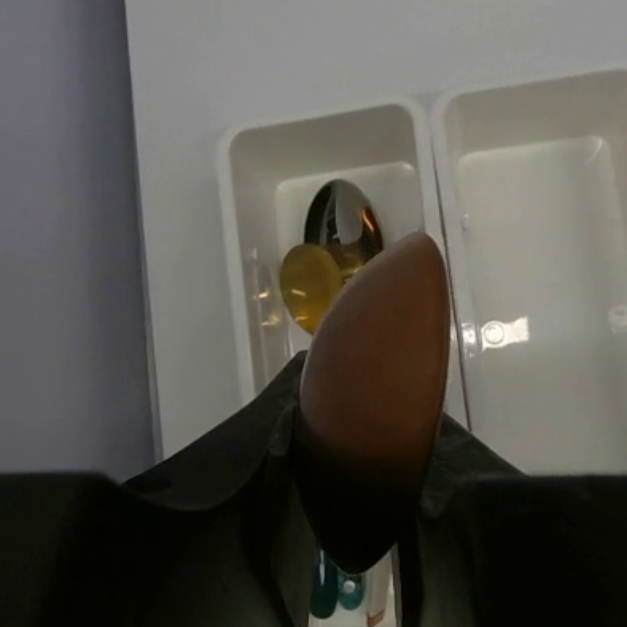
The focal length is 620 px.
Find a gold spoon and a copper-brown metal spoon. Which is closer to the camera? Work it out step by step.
Gold spoon: pixel (309, 287), depth ≈ 31.2 cm
Copper-brown metal spoon: pixel (376, 350), depth ≈ 9.1 cm
Comparison: 9.1 < 31.2
Closer: copper-brown metal spoon
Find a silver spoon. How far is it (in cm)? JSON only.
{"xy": [341, 214], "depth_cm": 30.5}
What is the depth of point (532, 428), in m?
0.31
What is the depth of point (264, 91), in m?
0.35
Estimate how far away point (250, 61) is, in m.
0.36
